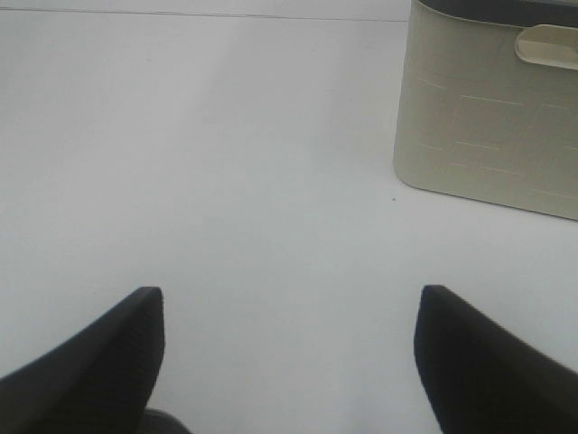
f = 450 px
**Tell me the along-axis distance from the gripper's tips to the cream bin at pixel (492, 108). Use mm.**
254 mm

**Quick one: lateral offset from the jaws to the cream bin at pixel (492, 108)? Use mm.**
165 mm right

